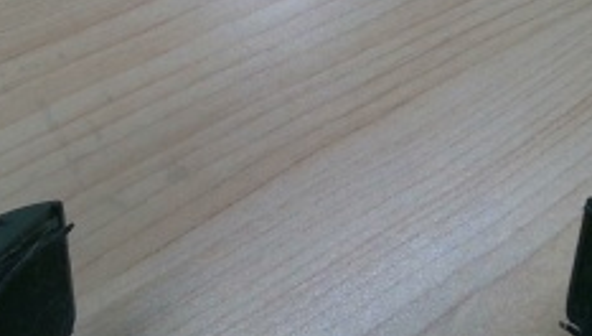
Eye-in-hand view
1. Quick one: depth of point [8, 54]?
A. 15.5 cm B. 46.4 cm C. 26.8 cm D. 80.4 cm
A
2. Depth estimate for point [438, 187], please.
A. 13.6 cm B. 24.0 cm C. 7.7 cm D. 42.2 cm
A
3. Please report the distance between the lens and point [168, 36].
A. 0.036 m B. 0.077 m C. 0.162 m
C
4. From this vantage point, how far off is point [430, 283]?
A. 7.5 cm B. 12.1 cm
B
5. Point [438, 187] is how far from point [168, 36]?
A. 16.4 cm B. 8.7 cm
B
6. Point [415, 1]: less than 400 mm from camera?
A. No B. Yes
B
